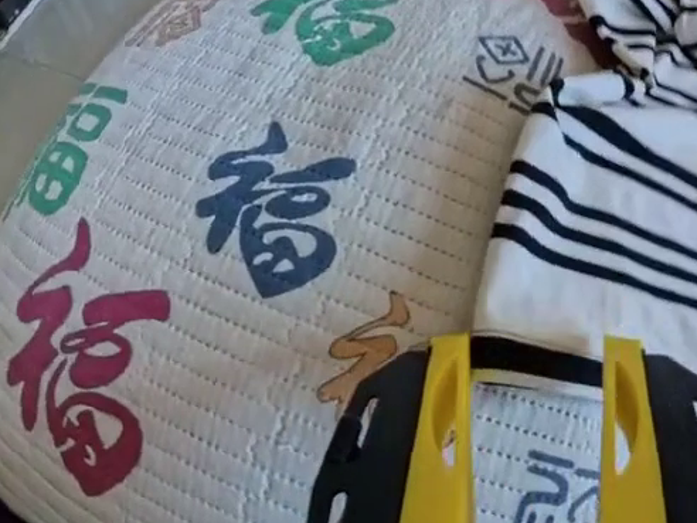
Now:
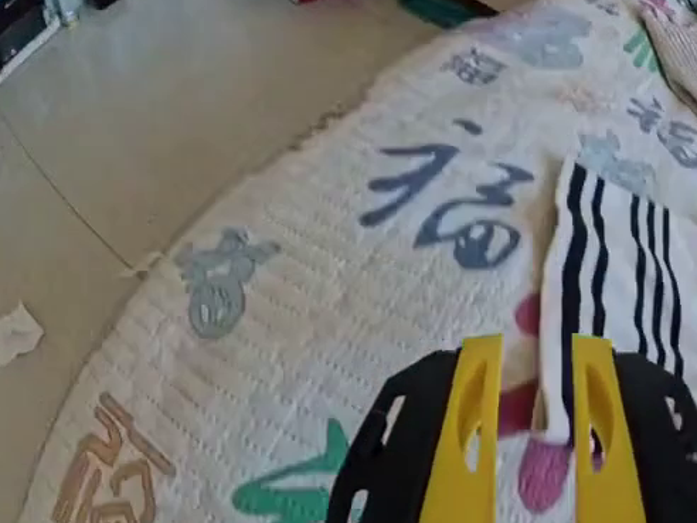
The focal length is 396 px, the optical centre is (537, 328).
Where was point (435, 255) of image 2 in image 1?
out of view
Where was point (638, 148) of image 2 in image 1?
out of view
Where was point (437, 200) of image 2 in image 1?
out of view
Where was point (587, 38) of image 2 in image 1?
out of view
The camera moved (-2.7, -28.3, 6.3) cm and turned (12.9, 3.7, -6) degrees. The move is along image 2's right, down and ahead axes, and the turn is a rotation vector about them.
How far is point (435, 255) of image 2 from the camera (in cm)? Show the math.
In image 1: out of view, so can't triangulate
Depth: about 23.0 cm
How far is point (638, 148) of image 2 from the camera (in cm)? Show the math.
In image 1: out of view, so can't triangulate
Depth: about 35.6 cm
